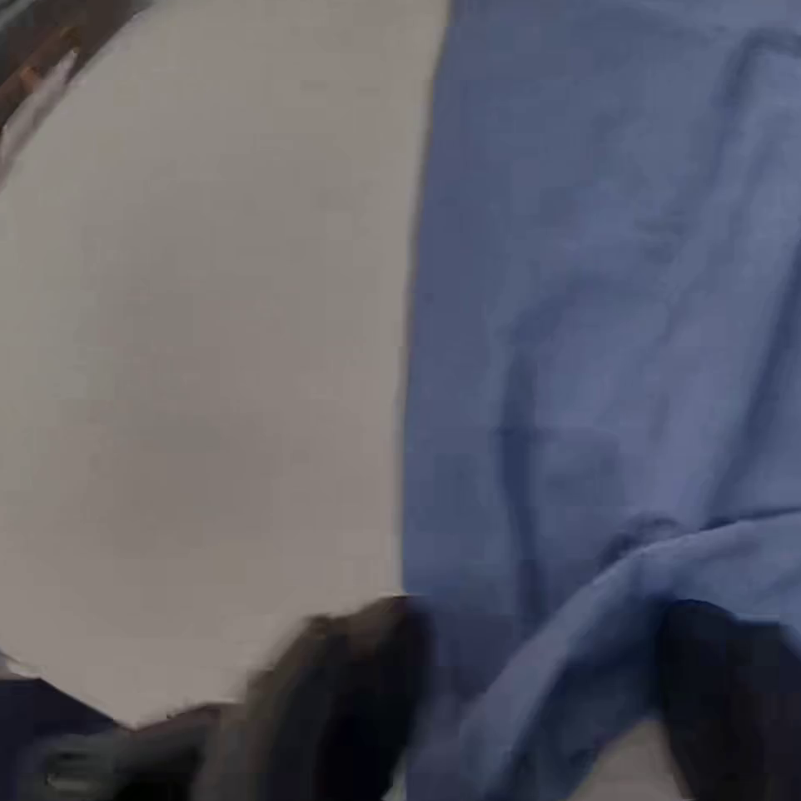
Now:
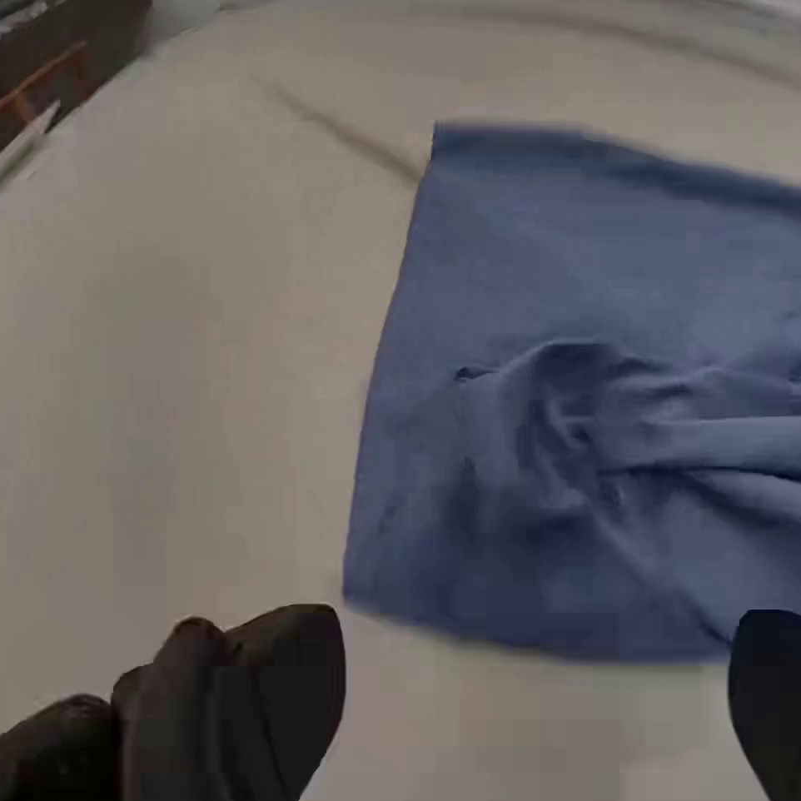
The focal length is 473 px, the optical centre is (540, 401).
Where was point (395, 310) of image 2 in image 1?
[457, 31]
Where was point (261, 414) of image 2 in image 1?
[344, 110]
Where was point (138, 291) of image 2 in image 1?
[207, 99]
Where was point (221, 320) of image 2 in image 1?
[296, 81]
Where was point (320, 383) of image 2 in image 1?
[397, 81]
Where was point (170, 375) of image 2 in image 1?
[250, 124]
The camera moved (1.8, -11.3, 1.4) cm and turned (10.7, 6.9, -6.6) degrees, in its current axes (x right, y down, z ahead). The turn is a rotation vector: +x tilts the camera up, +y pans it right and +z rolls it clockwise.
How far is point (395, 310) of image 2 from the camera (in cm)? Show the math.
Match in image 1: (457, 31)
Lens distortion: too large to triangulate
Estimated depth ≈ 20.1 cm
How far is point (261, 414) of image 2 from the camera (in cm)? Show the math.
Match in image 1: (344, 110)
Lens distortion: too large to triangulate
Estimated depth ≈ 17.3 cm
